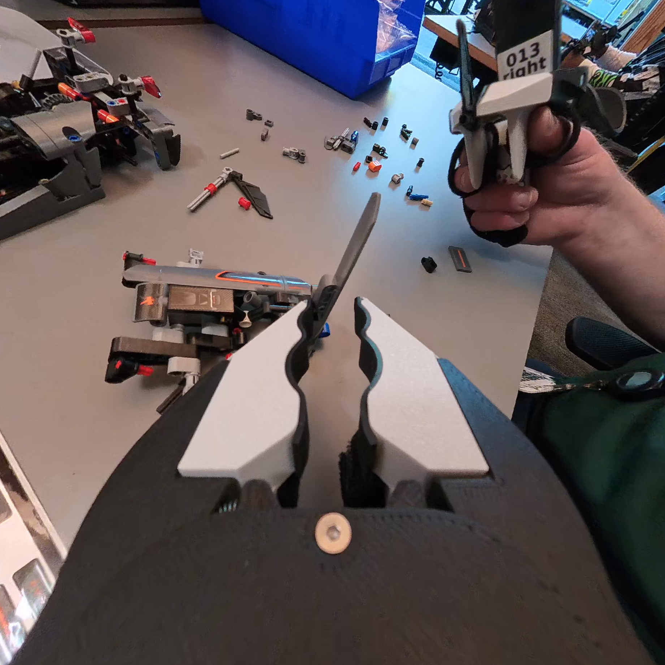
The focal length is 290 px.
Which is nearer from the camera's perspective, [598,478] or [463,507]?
[463,507]

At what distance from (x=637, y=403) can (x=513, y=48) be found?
302 mm

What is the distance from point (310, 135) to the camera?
342mm

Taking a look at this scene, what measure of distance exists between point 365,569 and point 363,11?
0.517 meters

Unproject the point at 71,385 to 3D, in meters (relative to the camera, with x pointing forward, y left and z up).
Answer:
(0.149, 0.133, -0.027)

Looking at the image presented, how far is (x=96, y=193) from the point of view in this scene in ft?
0.688

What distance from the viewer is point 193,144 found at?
276 mm

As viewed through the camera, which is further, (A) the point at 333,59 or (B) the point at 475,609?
(A) the point at 333,59

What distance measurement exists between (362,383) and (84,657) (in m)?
0.165

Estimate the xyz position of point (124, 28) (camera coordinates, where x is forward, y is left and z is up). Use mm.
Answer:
(354, 252, 369)

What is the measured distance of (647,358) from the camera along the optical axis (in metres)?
0.255

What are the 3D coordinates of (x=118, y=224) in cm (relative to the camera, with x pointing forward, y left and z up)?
(20.7, 15.1, 7.7)

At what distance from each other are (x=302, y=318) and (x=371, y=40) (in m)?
0.439

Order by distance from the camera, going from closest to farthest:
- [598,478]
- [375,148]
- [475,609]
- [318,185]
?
[475,609]
[598,478]
[318,185]
[375,148]

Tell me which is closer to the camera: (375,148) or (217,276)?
(217,276)

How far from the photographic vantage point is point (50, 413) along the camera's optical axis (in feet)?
0.463

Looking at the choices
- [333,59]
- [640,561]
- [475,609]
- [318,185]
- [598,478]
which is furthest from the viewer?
[333,59]

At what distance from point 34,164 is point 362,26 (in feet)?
1.276

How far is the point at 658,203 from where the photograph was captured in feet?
9.582

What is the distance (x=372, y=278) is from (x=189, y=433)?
7.96 inches

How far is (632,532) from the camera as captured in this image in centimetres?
16.4

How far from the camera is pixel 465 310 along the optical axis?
0.258 m

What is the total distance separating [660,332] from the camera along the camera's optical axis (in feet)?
1.016
